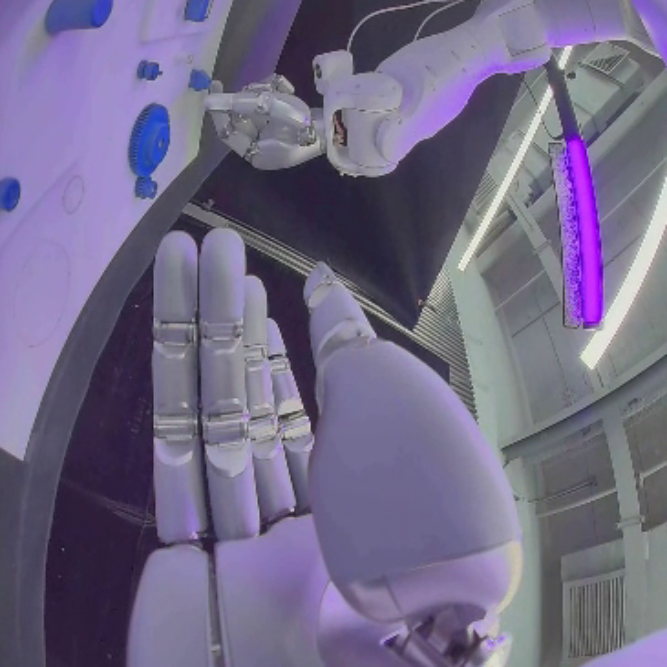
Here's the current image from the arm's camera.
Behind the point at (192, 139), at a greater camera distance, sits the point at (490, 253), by 2.4 m.
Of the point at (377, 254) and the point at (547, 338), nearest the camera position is the point at (377, 254).
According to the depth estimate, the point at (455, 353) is 1.5 m from the camera.
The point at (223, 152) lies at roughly 0.5 m from the camera.
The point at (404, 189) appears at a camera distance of 1.1 m.
